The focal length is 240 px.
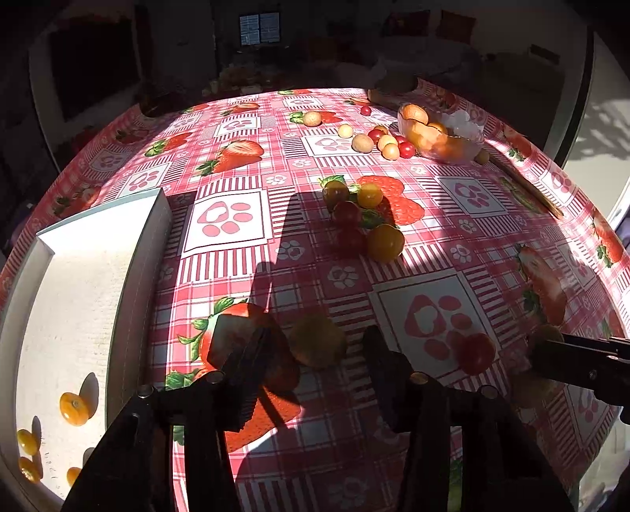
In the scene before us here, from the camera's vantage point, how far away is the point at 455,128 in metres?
0.288

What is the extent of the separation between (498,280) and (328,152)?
0.218m

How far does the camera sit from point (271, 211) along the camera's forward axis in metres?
0.189

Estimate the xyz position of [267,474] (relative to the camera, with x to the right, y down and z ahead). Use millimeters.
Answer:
(-23, 94, 81)

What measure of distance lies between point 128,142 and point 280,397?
538 millimetres

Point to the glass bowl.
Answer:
[445, 136]

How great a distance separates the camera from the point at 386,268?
15.5 centimetres

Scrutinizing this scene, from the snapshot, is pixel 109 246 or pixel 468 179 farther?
pixel 468 179

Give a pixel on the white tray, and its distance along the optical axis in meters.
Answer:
(141, 252), 0.123 meters

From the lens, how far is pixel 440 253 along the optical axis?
0.164 meters

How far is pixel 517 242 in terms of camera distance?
176mm

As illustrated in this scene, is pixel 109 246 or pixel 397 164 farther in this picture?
pixel 397 164

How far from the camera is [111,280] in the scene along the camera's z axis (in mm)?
140

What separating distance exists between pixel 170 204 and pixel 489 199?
33.7 centimetres

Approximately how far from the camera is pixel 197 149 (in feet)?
0.906

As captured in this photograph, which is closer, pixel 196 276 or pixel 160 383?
pixel 160 383

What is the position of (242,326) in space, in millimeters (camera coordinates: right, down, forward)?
(-42, 32, 128)

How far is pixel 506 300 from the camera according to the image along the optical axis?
0.452ft

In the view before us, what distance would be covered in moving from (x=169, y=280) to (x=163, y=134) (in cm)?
38.7
